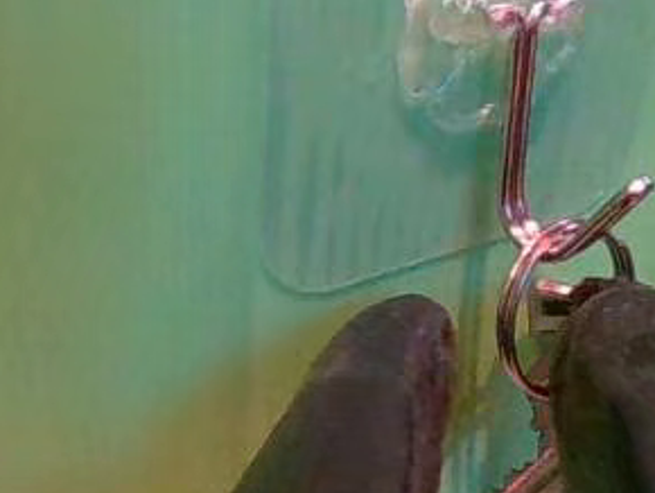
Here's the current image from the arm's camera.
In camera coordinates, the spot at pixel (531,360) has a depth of 123 millimetres.
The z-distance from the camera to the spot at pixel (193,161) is 85 millimetres.
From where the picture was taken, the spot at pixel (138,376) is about 93 millimetres away.
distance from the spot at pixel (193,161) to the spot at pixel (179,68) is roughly 9 millimetres
